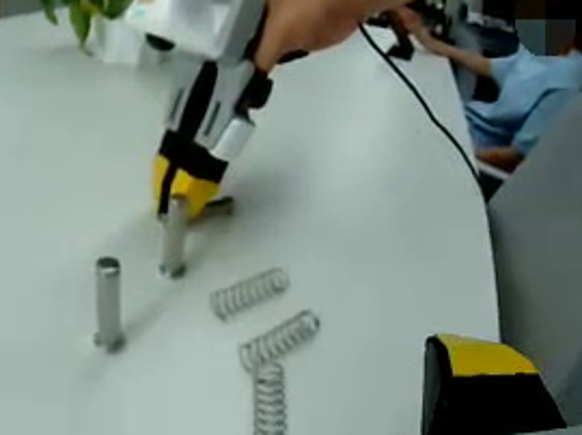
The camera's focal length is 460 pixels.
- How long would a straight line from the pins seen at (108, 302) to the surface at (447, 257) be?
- 28 centimetres
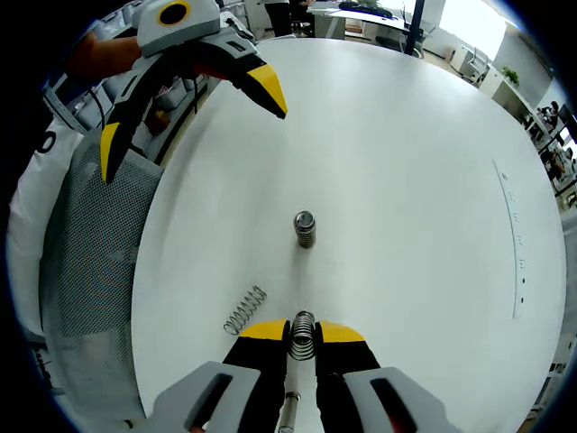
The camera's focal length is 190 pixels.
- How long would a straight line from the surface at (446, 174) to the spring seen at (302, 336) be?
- 27 centimetres
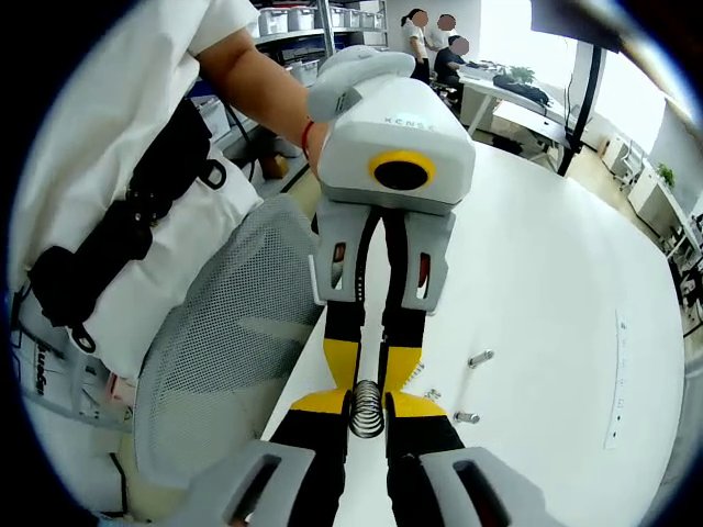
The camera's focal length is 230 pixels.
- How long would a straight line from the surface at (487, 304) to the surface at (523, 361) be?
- 11 centimetres
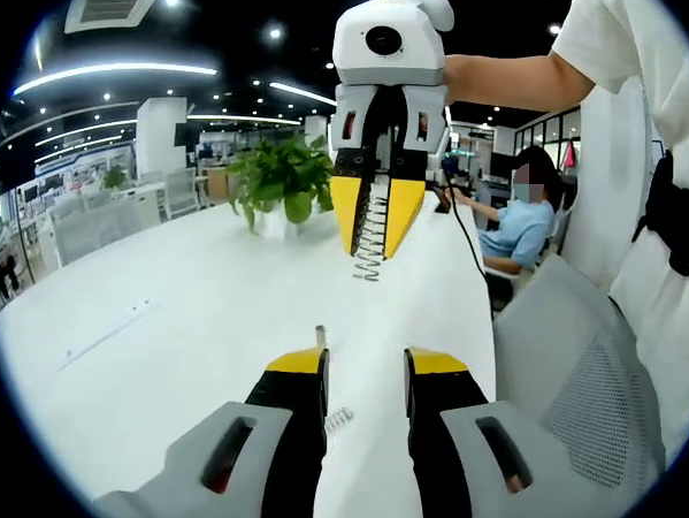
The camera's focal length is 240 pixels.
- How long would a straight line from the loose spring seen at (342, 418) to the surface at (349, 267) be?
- 36 centimetres
